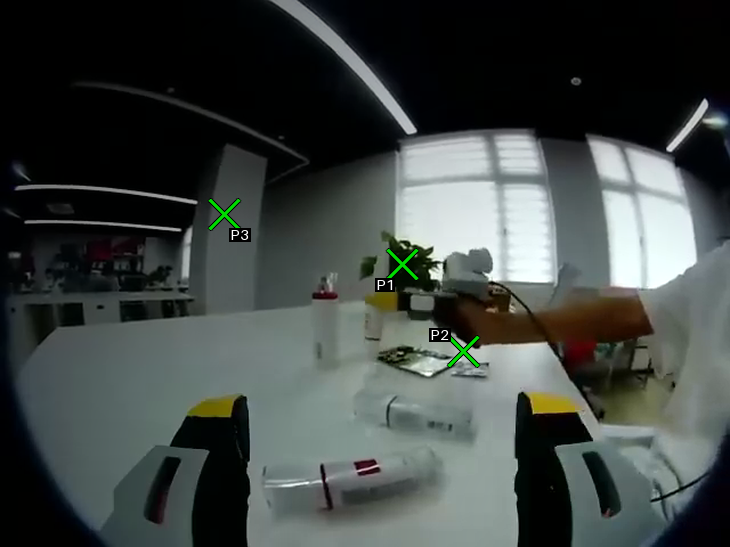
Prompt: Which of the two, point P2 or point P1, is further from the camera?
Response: Point P1.

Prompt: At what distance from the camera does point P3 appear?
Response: About 2.28 m.

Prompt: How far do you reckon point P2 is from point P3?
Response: About 2.81 m.

